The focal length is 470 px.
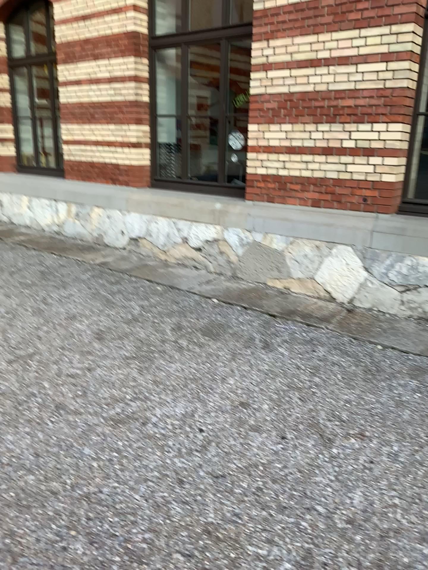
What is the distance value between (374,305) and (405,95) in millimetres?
1814

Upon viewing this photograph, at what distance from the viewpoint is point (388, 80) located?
3973 millimetres

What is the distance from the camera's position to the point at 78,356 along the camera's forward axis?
3365mm

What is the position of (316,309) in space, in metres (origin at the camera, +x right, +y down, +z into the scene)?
(0.94, 0.28, 4.29)

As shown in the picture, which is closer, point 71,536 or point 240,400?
point 71,536

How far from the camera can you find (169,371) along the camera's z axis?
3193mm

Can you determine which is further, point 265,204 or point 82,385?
point 265,204

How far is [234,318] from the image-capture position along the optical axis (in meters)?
4.13

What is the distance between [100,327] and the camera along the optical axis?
12.7 feet

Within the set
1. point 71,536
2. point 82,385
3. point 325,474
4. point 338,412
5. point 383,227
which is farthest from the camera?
point 383,227

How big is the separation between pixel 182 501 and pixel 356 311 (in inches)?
105

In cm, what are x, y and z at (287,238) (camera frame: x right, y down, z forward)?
(75, -41, 478)

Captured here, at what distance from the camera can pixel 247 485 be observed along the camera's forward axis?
219 cm

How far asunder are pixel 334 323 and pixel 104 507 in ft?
8.46

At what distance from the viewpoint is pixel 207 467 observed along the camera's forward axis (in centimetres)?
230

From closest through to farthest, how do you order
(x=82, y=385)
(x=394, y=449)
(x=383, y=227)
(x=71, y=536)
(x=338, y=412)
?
(x=71, y=536), (x=394, y=449), (x=338, y=412), (x=82, y=385), (x=383, y=227)

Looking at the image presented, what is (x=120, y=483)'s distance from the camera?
2.18m

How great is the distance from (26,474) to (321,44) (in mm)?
4098

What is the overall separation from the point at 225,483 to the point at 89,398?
3.46ft

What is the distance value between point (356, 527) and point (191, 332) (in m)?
2.11

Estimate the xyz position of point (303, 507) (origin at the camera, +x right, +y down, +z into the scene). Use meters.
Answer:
(0.39, 1.01, 2.07)

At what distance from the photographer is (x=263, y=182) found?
493cm
